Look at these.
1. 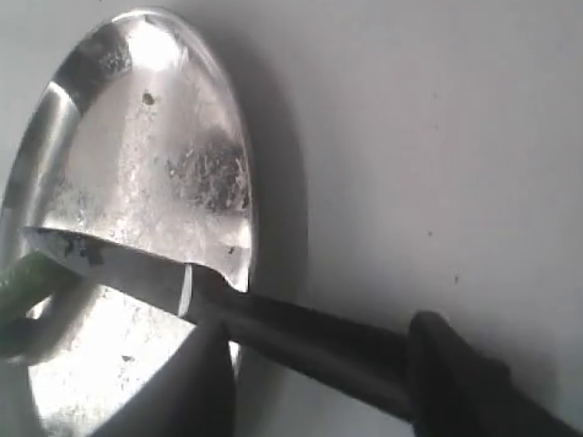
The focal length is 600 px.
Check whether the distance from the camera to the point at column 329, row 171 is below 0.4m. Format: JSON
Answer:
{"estimate": true}
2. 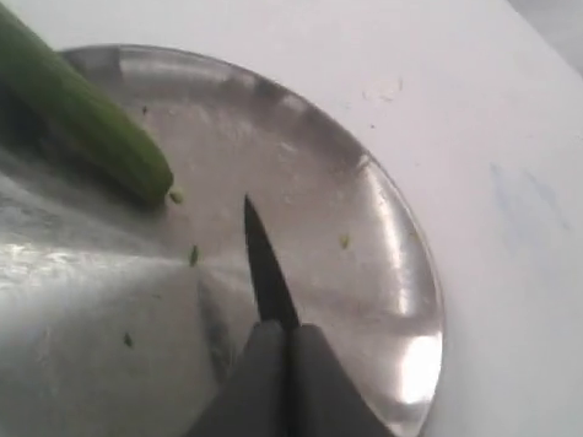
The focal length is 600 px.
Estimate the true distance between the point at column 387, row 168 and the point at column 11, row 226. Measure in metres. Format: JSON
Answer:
{"estimate_m": 0.226}
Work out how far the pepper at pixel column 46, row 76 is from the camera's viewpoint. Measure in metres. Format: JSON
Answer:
{"estimate_m": 0.276}
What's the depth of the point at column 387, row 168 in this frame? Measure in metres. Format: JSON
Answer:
{"estimate_m": 0.395}
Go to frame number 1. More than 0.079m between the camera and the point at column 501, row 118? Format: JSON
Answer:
{"estimate": true}
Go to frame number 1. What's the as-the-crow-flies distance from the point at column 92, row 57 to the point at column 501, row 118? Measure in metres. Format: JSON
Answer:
{"estimate_m": 0.257}
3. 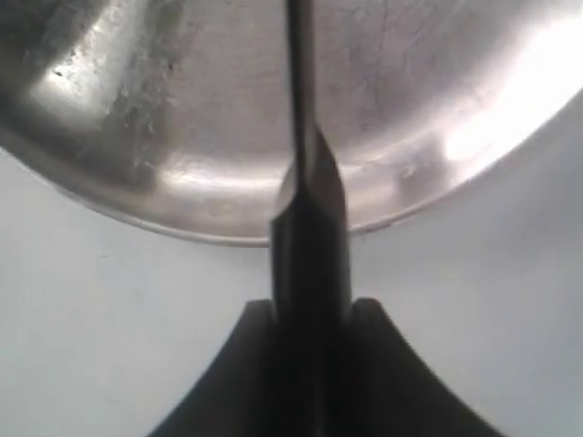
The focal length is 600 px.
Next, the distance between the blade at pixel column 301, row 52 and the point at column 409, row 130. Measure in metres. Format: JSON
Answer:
{"estimate_m": 0.041}
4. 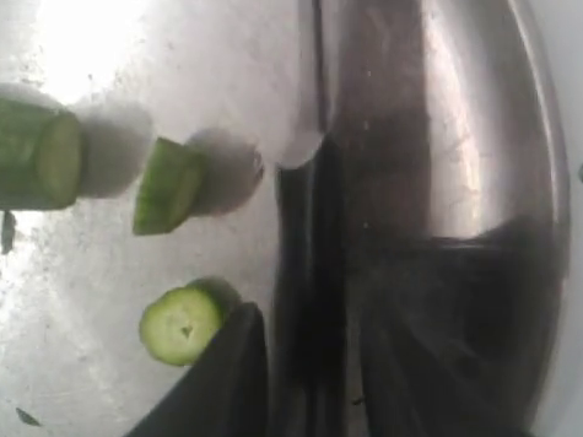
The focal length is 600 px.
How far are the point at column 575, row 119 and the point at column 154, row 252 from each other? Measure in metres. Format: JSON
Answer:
{"estimate_m": 0.105}
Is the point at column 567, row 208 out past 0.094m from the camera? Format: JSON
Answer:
{"estimate": true}
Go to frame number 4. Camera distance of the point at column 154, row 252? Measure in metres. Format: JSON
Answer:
{"estimate_m": 0.152}
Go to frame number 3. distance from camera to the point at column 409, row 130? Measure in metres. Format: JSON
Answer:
{"estimate_m": 0.183}
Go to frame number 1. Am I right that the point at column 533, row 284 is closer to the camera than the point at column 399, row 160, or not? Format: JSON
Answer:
{"estimate": true}
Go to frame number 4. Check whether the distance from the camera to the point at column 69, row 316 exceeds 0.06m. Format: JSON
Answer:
{"estimate": true}
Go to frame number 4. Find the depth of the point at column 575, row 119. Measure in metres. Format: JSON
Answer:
{"estimate_m": 0.140}
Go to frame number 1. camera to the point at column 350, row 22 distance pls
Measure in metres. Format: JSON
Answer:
{"estimate_m": 0.216}
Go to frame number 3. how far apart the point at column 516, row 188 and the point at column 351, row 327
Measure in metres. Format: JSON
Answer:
{"estimate_m": 0.102}
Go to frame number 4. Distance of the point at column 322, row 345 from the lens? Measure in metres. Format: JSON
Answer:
{"estimate_m": 0.109}
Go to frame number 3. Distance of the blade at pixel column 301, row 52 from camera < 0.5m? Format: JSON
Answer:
{"estimate": true}
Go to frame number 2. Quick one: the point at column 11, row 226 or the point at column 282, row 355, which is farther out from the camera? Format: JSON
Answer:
{"estimate": "point at column 11, row 226"}
